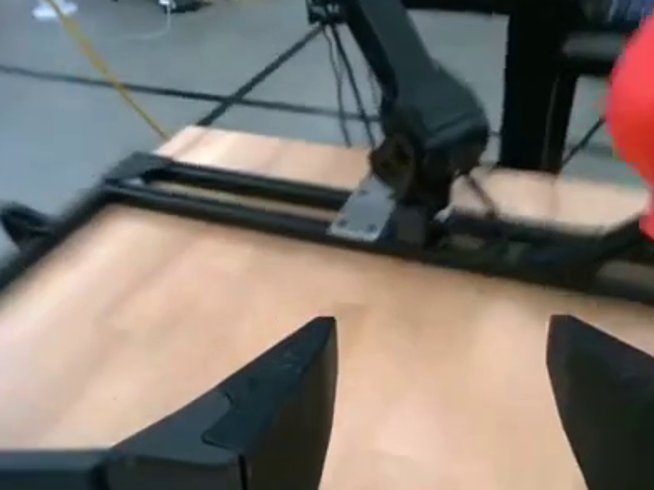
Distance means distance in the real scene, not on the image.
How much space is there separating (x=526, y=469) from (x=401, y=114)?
281 millimetres

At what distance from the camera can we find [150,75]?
10.300 feet

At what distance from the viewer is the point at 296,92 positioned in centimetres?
282.9

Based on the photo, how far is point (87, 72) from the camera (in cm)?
324.9

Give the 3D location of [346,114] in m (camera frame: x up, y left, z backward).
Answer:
(0.612, -0.098, -2.545)

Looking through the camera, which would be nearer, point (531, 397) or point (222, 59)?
point (531, 397)

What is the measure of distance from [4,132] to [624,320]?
9.826 ft

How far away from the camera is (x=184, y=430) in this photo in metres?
0.064

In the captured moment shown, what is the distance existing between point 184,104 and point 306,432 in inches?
115.90

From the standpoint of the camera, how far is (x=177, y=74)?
122.49 inches

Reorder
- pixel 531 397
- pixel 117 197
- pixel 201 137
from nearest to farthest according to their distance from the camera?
pixel 531 397 < pixel 117 197 < pixel 201 137

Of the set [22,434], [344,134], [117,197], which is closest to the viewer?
[22,434]

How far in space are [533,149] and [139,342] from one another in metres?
0.655

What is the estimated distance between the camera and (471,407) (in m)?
0.393

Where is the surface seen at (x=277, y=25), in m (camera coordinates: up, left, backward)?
(1.420, 0.306, -3.569)

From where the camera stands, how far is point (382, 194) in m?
0.565

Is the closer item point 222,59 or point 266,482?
point 266,482

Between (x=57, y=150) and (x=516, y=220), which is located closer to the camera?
(x=516, y=220)

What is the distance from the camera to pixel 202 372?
452 mm

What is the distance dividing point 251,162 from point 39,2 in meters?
4.579

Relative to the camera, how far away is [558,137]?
836mm

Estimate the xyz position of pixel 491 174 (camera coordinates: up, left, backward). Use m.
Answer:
(0.083, -0.193, -0.616)

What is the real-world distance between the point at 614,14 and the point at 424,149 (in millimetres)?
501
